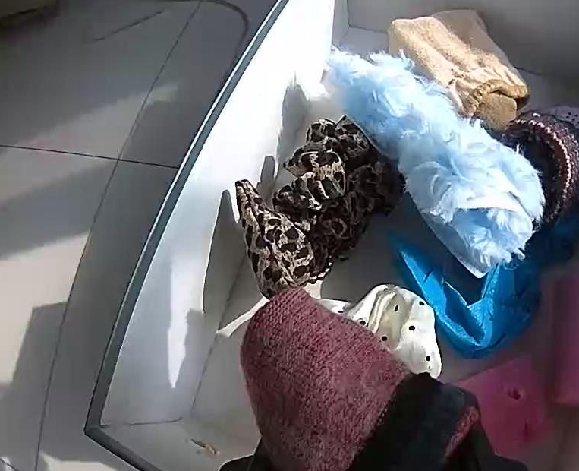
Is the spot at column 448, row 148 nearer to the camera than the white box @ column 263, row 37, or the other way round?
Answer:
spot at column 448, row 148
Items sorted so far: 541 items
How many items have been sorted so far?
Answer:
541 items
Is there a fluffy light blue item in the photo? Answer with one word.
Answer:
Yes
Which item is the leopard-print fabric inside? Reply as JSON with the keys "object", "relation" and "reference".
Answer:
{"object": "leopard-print fabric", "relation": "in", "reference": "white box"}
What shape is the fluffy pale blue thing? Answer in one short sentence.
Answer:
It is long and roughly tube-shaped.
